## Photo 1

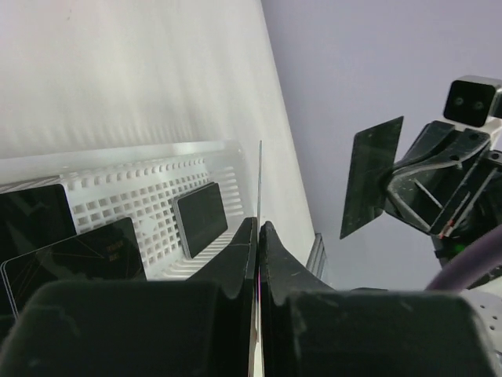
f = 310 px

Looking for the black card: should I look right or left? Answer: left
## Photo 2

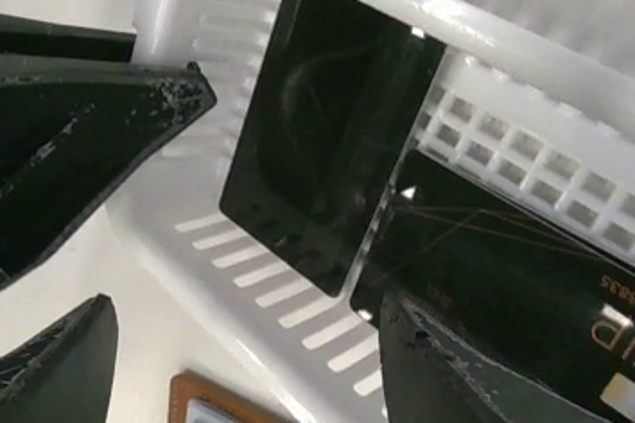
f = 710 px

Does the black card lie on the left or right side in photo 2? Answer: right
